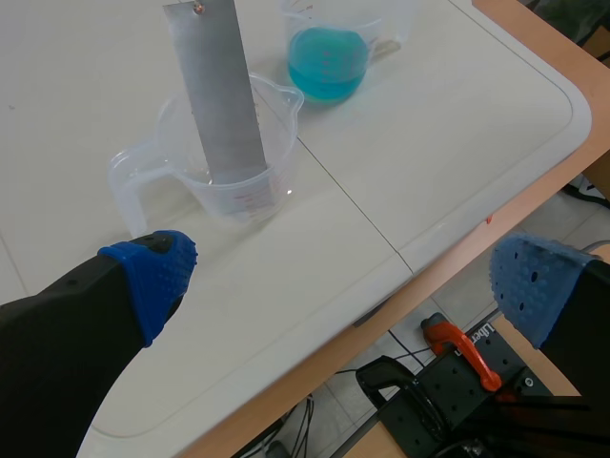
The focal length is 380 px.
Estimate how far from the lens the point at (146, 17) is.
40.0 centimeters
is the point at (583, 441) further away than 50 centimeters from cam
(Y/N)
N
Is it the point at (153, 395) or the point at (31, 71) that's farther from the camera?
the point at (31, 71)
distance from the point at (514, 171) to the point at (484, 46)?
15.8 centimeters
Tell me the distance from the viewpoint to the point at (484, 46).
39.8 centimeters
How far is the point at (514, 171) from me, looking through this camera?
33.7 centimeters
In three-dimensional space, how far apart are the point at (153, 395) and the point at (146, 17)?
38.1 centimeters
